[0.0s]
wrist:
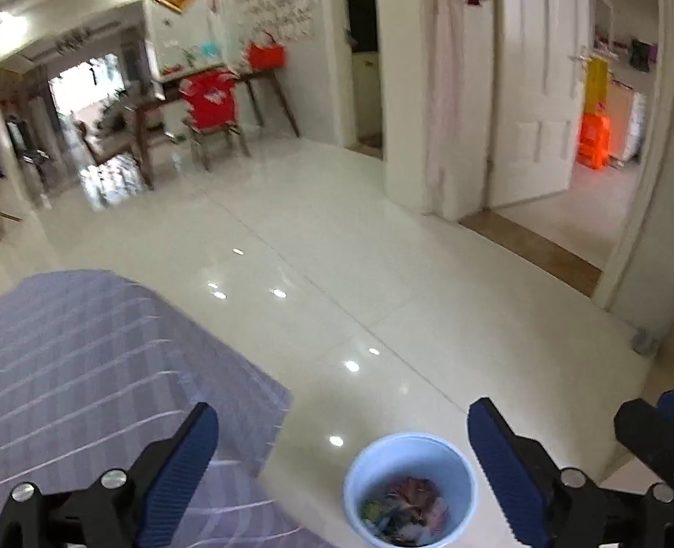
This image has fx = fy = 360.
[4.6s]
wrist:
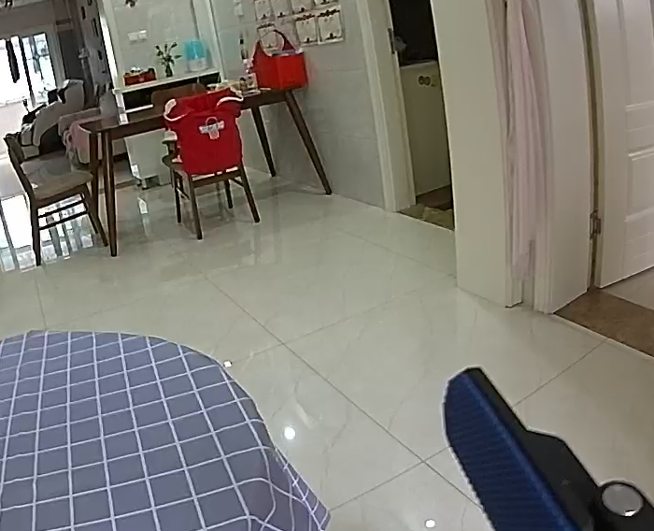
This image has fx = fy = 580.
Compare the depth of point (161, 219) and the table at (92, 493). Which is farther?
point (161, 219)
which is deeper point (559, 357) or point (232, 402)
point (559, 357)
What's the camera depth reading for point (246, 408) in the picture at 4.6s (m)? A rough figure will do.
0.5
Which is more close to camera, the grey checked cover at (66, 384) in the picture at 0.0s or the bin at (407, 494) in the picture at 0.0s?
grey checked cover
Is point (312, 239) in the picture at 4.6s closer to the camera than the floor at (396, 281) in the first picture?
no
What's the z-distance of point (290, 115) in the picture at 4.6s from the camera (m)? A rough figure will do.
3.7
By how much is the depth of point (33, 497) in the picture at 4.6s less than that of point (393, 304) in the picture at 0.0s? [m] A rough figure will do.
0.9
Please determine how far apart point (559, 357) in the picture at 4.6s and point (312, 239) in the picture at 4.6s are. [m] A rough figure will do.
1.6
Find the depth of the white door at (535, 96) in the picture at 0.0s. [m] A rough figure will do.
1.5
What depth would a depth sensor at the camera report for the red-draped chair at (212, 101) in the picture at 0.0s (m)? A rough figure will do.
2.4
